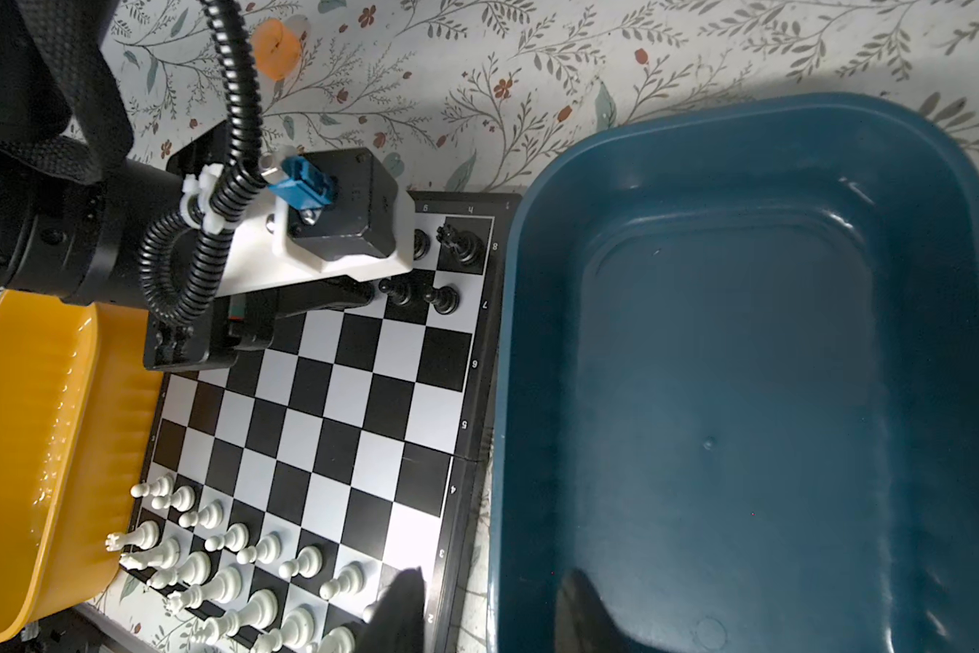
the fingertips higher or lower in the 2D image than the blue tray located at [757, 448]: lower
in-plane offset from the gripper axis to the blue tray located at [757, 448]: right: 12 cm, down: 6 cm
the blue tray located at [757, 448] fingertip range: 18 cm
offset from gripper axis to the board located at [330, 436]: left: 10 cm, down: 11 cm
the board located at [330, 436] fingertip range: 23 cm
